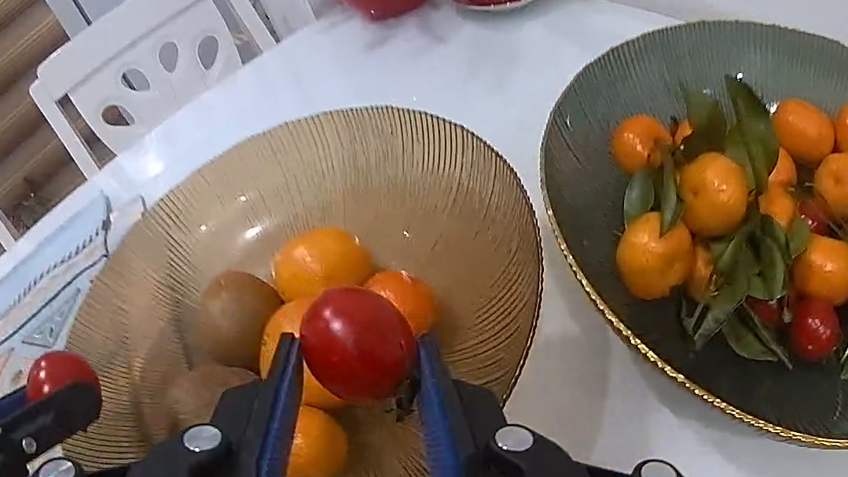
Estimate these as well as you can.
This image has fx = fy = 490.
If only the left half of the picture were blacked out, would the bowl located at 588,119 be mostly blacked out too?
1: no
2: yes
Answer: 1
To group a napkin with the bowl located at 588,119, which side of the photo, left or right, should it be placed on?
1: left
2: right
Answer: 2
